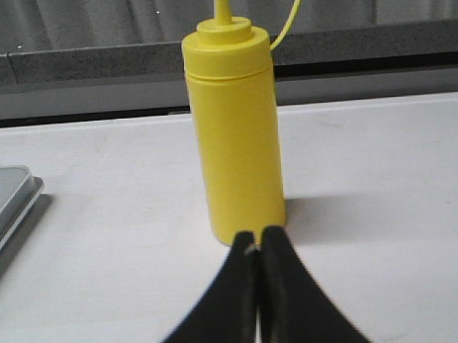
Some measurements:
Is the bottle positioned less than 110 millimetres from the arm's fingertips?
no
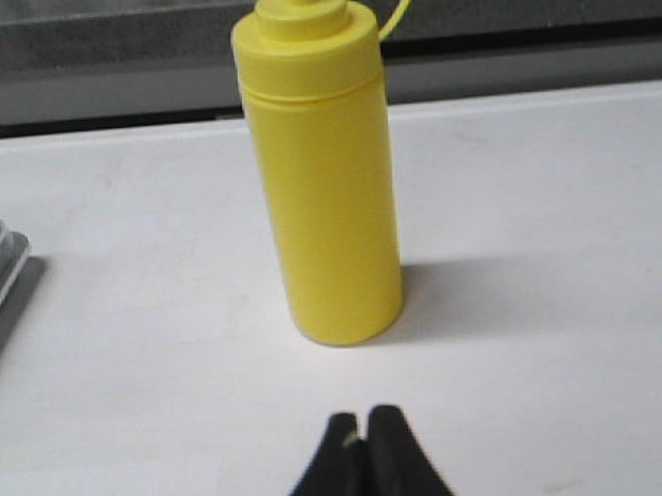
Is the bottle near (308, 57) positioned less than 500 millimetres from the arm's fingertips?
yes
